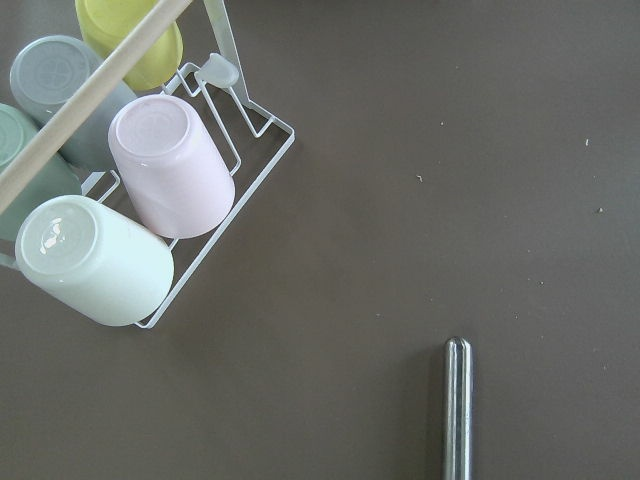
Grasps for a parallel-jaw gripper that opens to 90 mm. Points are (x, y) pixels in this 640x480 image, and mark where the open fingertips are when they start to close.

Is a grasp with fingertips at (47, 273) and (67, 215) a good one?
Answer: No

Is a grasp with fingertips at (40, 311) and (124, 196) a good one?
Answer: Yes

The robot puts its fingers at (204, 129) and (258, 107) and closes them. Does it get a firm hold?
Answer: No

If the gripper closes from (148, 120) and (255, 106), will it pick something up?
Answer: No

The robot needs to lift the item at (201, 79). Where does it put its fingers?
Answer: [[188, 103], [255, 84]]

